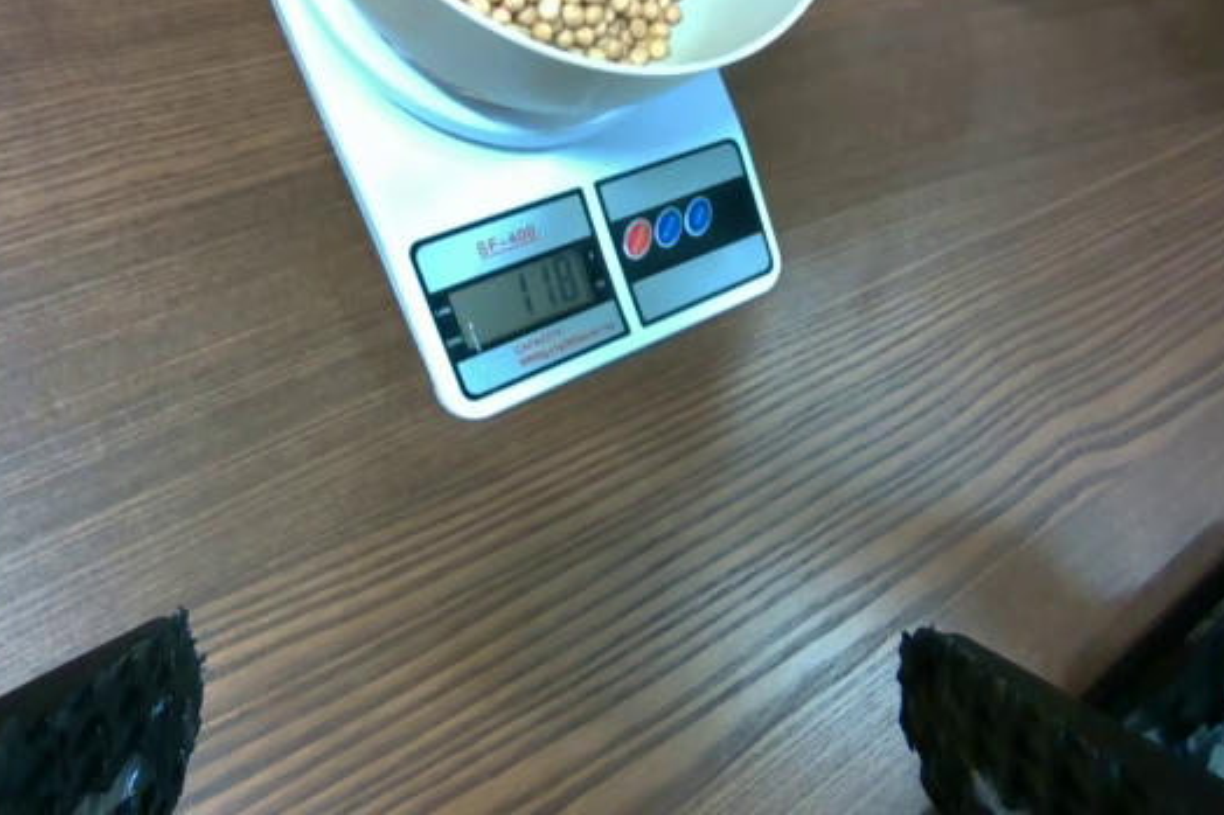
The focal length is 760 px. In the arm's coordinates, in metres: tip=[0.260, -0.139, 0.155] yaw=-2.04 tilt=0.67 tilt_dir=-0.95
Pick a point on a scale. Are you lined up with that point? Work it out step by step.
Scale: at (575, 234)
Spot straight below the gripper: (387, 557)
Offset right in the picture ≈ 0.058 m
Offset up in the picture ≈ 0.112 m
Picture right, in the arm's axes = (cos(yaw), sin(yaw)) = (cos(-2.04), sin(-2.04)) = (-0.452, -0.892)
Picture up, in the arm's axes = (-sin(yaw), cos(yaw)) = (0.892, -0.452)
Move = offset right × picture right + offset up × picture up = 0.058 × (-0.452, -0.892) + 0.112 × (0.892, -0.452) = (0.074, -0.102) m
Goal = tip + move = (0.260, -0.139) + (0.074, -0.102) = (0.334, -0.241) m
Distance to move = √(0.074² + (-0.102)²) = 0.126 m
Lined up (within 0.02 m)? 0.126 ≥ 0.02, so no
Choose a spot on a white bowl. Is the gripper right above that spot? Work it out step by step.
White bowl: at (498, 66)
Spot straight below the gripper: (387, 557)
Offset right in the picture ≈ 0.011 m
Offset up in the picture ≈ 0.129 m
Picture right, in the arm's axes = (cos(yaw), sin(yaw)) = (cos(-2.04), sin(-2.04)) = (-0.452, -0.892)
Picture up, in the arm's axes = (-sin(yaw), cos(yaw)) = (0.892, -0.452)
Move = offset right × picture right + offset up × picture up = 0.011 × (-0.452, -0.892) + 0.129 × (0.892, -0.452) = (0.110, -0.068) m
Goal = tip + move = (0.260, -0.139) + (0.110, -0.068) = (0.370, -0.207) m
Distance to move = √(0.110² + (-0.068)²) = 0.129 m
Lined up (within 0.02 m)? 0.129 ≥ 0.02, so no
